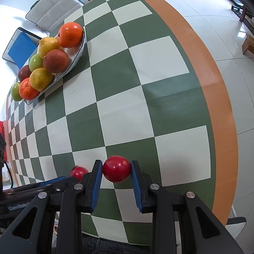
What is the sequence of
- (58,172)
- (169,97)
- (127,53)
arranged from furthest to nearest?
(58,172)
(127,53)
(169,97)

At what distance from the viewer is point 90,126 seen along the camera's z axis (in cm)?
21.1

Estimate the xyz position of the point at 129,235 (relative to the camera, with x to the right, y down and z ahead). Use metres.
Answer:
(0.012, 0.235, 0.184)

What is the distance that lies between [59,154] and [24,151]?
0.821 feet

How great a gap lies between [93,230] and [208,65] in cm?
42.8

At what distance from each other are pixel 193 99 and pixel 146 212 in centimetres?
15.3

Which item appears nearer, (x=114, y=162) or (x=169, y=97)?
(x=114, y=162)

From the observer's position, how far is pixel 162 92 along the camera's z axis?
0.548ft

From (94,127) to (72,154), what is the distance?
0.081m

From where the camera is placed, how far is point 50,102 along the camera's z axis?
0.256m

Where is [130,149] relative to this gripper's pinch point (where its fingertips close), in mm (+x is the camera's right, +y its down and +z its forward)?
(17, -8, 58)

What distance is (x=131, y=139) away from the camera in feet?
0.606

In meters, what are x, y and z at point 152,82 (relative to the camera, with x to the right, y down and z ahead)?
(0.039, -0.068, 0.172)

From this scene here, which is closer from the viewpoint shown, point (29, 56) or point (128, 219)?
point (128, 219)

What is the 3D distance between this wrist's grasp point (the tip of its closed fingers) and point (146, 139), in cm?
6.8

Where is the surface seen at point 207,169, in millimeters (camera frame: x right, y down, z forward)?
(122, 61, 142)

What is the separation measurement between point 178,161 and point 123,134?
0.095 m

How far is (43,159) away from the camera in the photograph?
27.5 cm

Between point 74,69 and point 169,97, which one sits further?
point 74,69

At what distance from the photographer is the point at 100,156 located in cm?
20.4

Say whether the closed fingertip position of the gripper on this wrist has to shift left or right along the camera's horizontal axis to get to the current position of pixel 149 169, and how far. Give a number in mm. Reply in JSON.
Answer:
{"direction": "right", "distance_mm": 46}

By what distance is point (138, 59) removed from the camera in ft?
0.584

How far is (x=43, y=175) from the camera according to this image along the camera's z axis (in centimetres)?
28.3

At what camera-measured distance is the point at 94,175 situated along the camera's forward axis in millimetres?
88

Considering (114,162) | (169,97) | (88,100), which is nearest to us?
(114,162)

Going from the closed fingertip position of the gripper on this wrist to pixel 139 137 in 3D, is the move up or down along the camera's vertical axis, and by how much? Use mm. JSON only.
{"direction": "up", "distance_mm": 26}

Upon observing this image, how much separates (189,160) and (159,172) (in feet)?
0.161
